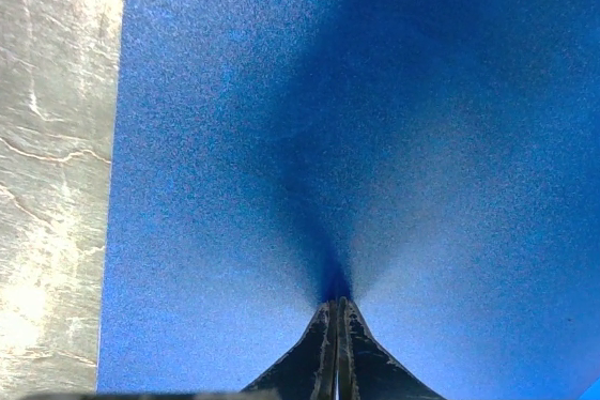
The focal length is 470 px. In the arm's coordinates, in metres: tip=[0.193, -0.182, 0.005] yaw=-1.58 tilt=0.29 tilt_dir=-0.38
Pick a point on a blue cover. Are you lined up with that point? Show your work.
Blue cover: pixel (504, 154)
Where the gripper would land: (337, 311)
Offset right in the picture ≈ 0.045 m
Offset up in the picture ≈ 0.052 m
Picture right, in the arm's axes = (cos(yaw), sin(yaw)) = (cos(-1.58), sin(-1.58)) = (-0.009, -1.000)
Picture up, in the arm's axes = (-sin(yaw), cos(yaw)) = (1.000, -0.009)
Move = offset right × picture right + offset up × picture up = 0.045 × (-0.009, -1.000) + 0.052 × (1.000, -0.009) = (0.052, -0.045) m
Target = tip + move = (0.193, -0.182) + (0.052, -0.045) = (0.245, -0.227) m
Distance to move = √(0.052² + (-0.045)²) = 0.069 m
Lined up (within 0.02 m)? 0.069 ≥ 0.02, so no
